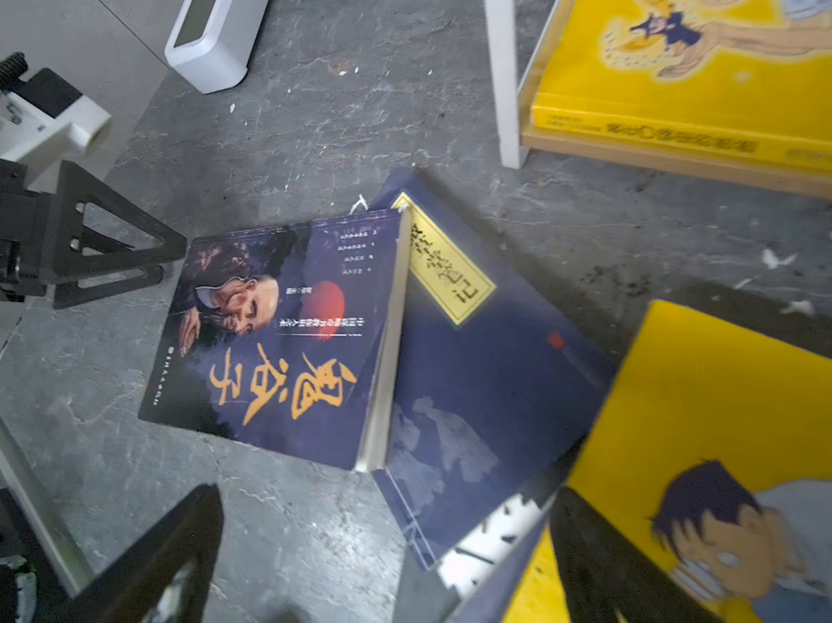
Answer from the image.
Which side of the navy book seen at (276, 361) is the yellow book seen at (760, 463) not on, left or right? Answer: left
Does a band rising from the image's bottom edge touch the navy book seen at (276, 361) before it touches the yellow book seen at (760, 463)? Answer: no
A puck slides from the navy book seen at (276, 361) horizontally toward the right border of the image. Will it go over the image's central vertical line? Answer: yes
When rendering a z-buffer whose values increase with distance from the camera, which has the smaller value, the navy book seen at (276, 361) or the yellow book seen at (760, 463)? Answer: the yellow book
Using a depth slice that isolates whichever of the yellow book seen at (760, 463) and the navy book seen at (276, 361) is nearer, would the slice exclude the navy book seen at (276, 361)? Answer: yes
